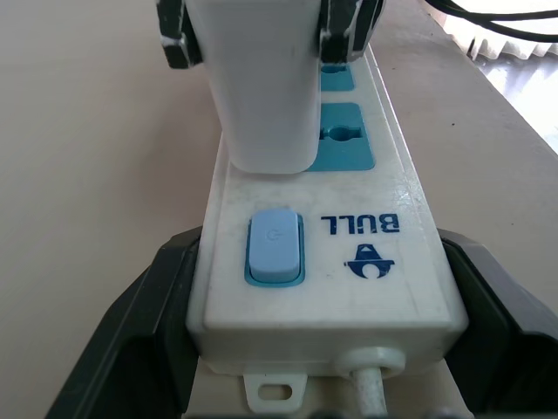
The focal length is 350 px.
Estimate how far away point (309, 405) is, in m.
0.088
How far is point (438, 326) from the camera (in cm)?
6.8
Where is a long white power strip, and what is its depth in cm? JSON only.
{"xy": [351, 323], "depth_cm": 6.7}
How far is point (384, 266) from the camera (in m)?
0.074
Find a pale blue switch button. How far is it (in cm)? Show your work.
Pixel: (274, 248)
Endpoints: (248, 246), (299, 246)
Size in pixels = 299 − 248 = 51 px
Real size ≈ 1.1 cm
Depth = focal length × real size / size in pixels = 350 × 1.1 / 51 = 7.5 cm
